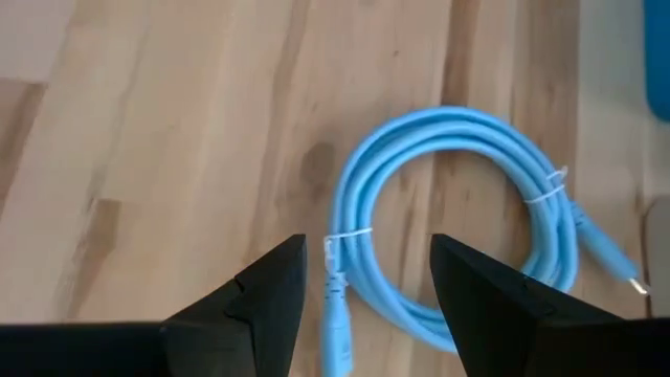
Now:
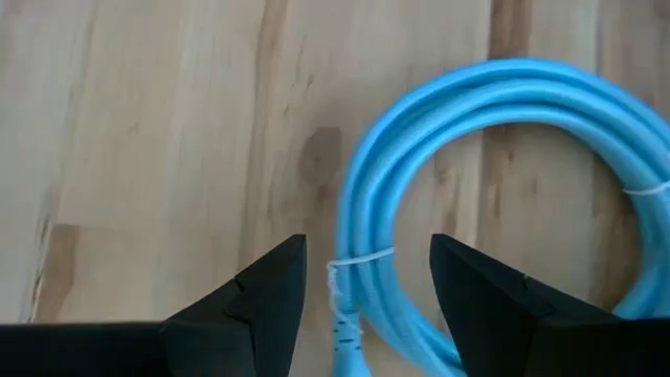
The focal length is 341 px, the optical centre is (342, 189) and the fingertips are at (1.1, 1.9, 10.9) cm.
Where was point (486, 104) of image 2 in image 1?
[438, 135]
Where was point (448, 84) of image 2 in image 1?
[413, 119]
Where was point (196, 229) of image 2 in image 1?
[217, 211]
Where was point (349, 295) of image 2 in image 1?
[338, 259]
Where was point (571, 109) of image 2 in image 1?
[493, 144]
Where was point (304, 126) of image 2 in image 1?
[307, 139]
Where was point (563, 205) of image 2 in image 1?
[485, 209]
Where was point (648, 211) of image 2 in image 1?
[535, 213]
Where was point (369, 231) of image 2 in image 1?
[355, 216]
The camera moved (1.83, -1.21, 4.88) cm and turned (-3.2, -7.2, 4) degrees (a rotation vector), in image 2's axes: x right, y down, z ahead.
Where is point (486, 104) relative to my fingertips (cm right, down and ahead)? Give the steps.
Same point in image 1: (438, 135)
Lens distortion: small
Corrected for the turn = (438, 135) rotated by (3.2, 7.2, -4) degrees = (483, 104)
Parallax in x = 483 - 486 = -3 px, too small to triangulate
Estimated depth ≈ 12.3 cm
Right of the camera = (x - centre x) * depth / focal length = (486 - 342) * 12.3 / 341 = 5.2 cm
Down from the camera = (y - centre y) * depth / focal length = (104 - 189) * 12.3 / 341 = -3.1 cm
From the fingertips = (right, down, depth) - fingertips = (5.2, -3.1, 12.3) - (1.1, 1.9, 10.9) = (4.1, -5.0, 1.4) cm
Between the fingers? no
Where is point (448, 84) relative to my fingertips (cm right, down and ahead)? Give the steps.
Same point in image 1: (413, 119)
Lens distortion: small
Corrected for the turn = (413, 119) rotated by (3.2, 7.2, -4) degrees = (454, 90)
Parallax in x = 454 - 448 = 6 px, too small to triangulate
Estimated depth ≈ 12.5 cm
Right of the camera = (x - centre x) * depth / focal length = (448 - 342) * 12.5 / 341 = 3.9 cm
Down from the camera = (y - centre y) * depth / focal length = (84 - 189) * 12.5 / 341 = -3.8 cm
From the fingertips = (right, down, depth) - fingertips = (3.9, -3.8, 12.5) - (1.1, 1.9, 10.9) = (2.8, -5.7, 1.6) cm
Between the fingers? no
